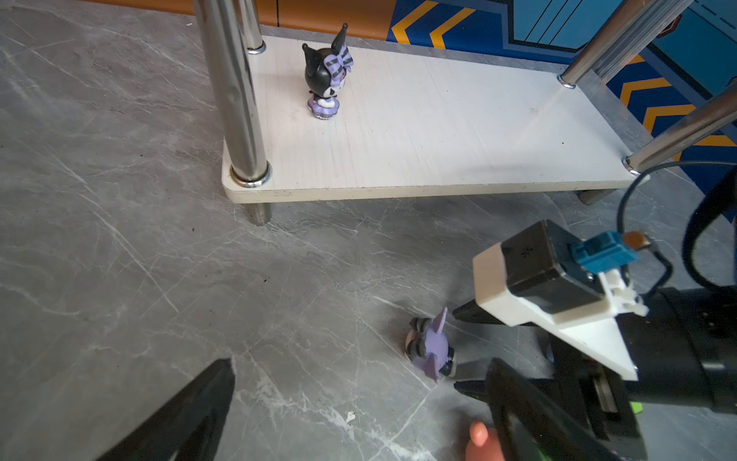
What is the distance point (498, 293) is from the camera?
127 millimetres

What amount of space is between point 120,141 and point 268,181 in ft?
0.618

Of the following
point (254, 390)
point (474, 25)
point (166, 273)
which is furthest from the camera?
point (474, 25)

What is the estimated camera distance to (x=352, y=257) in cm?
26.2

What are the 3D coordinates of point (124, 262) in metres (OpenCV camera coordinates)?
(-0.196, 0.028, 0.216)

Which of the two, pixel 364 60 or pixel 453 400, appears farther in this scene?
pixel 364 60

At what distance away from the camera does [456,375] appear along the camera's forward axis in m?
0.232

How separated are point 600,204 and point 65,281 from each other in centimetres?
62.7

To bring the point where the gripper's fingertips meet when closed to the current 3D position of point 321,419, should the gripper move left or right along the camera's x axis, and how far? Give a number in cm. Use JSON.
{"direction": "left", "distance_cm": 2.7}

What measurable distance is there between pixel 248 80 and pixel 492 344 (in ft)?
0.942

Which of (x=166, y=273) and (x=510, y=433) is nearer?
(x=510, y=433)

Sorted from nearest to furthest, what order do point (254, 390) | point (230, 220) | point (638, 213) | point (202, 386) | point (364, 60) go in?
point (202, 386) → point (254, 390) → point (230, 220) → point (364, 60) → point (638, 213)

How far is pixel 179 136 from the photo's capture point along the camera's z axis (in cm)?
28.2

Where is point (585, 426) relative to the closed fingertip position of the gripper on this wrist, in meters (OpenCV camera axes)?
(0.120, 0.048, 0.042)

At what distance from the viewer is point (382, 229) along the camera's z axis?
11.21 inches

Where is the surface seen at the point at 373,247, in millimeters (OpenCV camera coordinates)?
(15, 21, 272)

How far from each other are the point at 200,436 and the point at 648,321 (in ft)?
0.727

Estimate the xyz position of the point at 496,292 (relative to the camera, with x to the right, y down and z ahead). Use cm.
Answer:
(6.8, 3.1, 12.8)

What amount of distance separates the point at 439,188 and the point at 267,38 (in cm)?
24.5

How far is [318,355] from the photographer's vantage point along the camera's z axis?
0.216 m

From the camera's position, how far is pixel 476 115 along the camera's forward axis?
0.309m

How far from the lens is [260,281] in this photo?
0.232 m

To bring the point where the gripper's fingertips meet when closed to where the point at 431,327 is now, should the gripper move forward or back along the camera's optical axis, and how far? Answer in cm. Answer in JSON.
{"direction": "forward", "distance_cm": 11.4}

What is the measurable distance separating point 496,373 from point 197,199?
0.897 ft

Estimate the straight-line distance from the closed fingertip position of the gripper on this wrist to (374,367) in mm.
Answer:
142

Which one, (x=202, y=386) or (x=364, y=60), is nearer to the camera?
(x=202, y=386)

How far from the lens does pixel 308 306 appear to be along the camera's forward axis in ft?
0.759
